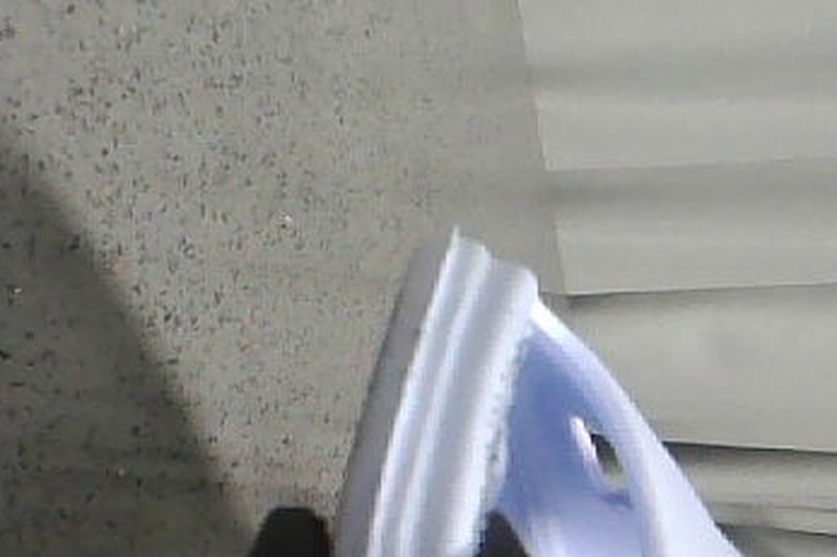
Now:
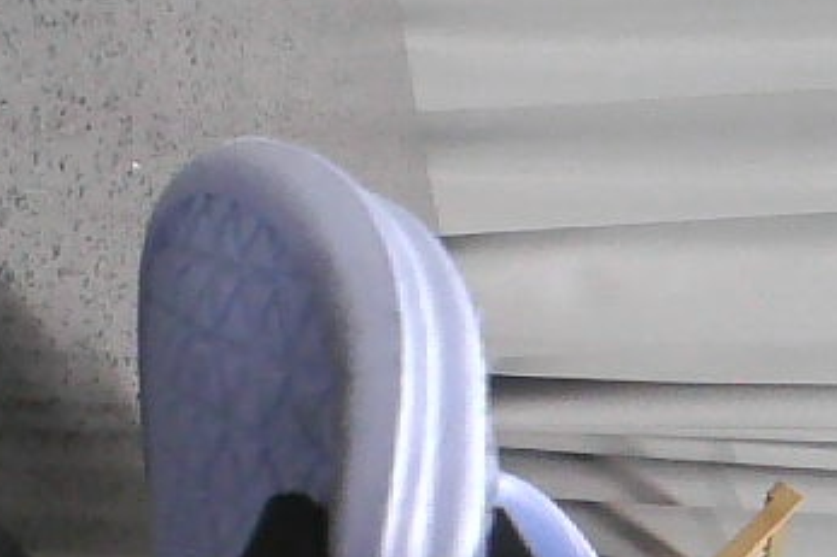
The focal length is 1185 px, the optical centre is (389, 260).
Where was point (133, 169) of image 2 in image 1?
[286, 223]
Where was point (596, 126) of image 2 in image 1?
[728, 187]
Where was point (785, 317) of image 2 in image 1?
out of view
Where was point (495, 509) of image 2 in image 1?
moved
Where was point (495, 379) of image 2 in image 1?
hidden
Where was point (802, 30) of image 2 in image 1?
out of view
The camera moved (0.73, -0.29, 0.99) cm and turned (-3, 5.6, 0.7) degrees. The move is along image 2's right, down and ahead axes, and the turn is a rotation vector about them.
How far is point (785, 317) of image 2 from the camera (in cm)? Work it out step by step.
Match in image 1: out of view, so can't triangulate
Estimated depth ≈ 88.8 cm
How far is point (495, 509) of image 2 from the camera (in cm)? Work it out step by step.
Match in image 1: it moved, so can't triangulate
Estimated depth ≈ 11.2 cm
